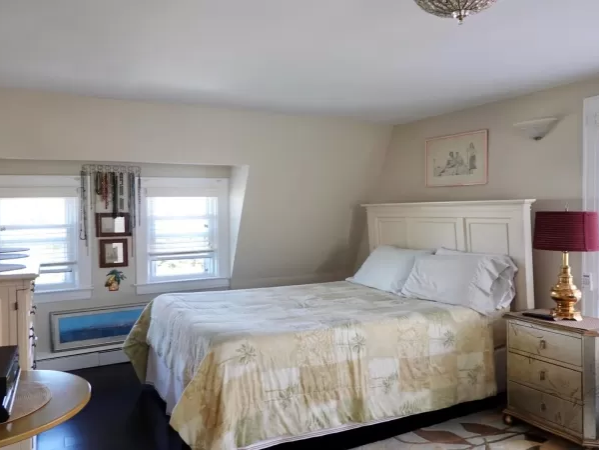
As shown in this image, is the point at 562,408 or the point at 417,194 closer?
the point at 562,408

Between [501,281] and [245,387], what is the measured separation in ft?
6.59

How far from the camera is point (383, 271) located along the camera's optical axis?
430 centimetres

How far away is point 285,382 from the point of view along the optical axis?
8.94ft

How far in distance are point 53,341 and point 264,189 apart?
2.26 m

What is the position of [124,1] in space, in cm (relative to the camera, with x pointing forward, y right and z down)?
(202, -70, -89)

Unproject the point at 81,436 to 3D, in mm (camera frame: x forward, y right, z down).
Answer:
(3094, -1336, 1294)

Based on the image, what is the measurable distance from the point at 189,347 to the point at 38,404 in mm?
1536

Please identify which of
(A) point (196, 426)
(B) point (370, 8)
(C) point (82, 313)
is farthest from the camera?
(C) point (82, 313)

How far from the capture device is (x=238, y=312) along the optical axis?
131 inches

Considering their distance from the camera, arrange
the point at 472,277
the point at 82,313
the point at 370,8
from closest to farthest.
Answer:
1. the point at 370,8
2. the point at 472,277
3. the point at 82,313

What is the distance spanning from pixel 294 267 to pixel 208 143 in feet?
5.93

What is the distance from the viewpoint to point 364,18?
2216mm

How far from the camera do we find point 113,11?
6.97 feet

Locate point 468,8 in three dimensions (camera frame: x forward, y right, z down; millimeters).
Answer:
(1630, 551, -704)

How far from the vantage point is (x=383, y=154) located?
508 centimetres

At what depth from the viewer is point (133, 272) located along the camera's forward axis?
472 cm

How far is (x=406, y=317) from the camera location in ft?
10.4

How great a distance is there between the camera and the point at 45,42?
98.9 inches

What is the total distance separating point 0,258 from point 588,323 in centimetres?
347

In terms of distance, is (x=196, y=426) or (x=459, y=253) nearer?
(x=196, y=426)

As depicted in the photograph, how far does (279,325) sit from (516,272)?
1792mm

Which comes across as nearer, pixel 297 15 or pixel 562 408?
pixel 297 15
